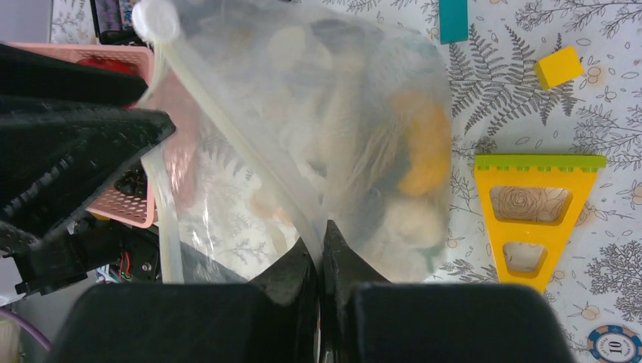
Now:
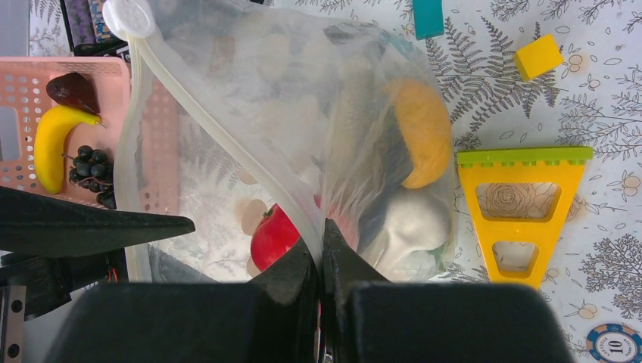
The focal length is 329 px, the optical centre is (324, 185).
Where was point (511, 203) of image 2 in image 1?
[523, 206]
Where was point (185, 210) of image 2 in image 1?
[201, 198]
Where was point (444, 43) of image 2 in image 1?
[467, 49]
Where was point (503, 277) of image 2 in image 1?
[511, 277]
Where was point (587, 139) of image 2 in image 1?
[601, 148]
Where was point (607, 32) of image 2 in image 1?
[626, 47]
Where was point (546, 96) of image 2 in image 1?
[563, 105]
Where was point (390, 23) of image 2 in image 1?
[415, 27]
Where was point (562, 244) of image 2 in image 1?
[569, 248]
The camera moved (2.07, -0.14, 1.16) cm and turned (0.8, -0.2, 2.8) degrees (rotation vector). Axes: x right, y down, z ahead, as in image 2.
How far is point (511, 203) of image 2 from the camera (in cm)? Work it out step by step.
In image 1: (523, 206)
Lens distortion: small
Without the rotation = (523, 206) rotated by (-0.8, 0.2, -2.8) degrees = (526, 201)
Shift in x = 526 - 511 = 15 px
Pixels from centre = 526 - 324 = 202 px
Depth = (focal length * move right - pixels from centre * move ahead) / shift = (329 * 2.07 - 202 * 1.16) / 15 = (681.03 - 234.32) / 15 = 446.71 / 15 = 29.8 cm
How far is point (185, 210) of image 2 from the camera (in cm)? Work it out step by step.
In image 1: (201, 198)
Lens distortion: small
Without the rotation = (201, 198) rotated by (-0.8, 0.2, -2.8) degrees = (203, 209)
Shift in x = 203 - 185 = 18 px
Pixels from centre = 203 - 324 = -121 px
Depth = (focal length * move right - pixels from centre * move ahead) / shift = (329 * 2.07 - (-121) * 1.16) / 18 = (681.03 - (-140.36)) / 18 = 821.39 / 18 = 45.6 cm
